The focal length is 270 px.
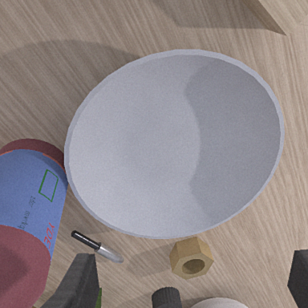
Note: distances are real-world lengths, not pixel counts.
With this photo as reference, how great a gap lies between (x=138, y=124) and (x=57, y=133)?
5.8cm

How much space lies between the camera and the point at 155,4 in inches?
6.37

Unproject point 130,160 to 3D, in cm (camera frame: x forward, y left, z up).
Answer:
(21.4, 1.9, -0.5)

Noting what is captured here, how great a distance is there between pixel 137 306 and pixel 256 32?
0.33 meters

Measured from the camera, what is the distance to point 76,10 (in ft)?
0.52

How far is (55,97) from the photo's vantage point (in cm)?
18.5

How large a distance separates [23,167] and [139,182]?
90 millimetres

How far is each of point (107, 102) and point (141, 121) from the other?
0.03 metres

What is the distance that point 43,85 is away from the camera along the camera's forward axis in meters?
0.18

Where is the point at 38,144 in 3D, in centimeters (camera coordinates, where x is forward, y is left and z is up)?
(19.4, 8.1, 0.6)

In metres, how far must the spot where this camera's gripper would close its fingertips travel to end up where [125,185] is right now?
0.13

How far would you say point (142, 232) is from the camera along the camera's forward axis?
0.741 ft

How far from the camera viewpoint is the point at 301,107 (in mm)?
212

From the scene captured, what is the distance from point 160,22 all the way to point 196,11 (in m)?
0.02

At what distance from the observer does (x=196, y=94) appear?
19.0 cm

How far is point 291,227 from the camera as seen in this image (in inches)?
11.56

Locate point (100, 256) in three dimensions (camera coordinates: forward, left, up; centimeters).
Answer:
(27.7, 5.4, -10.4)

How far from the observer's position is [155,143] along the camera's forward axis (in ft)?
0.68

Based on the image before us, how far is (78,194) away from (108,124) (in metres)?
0.05
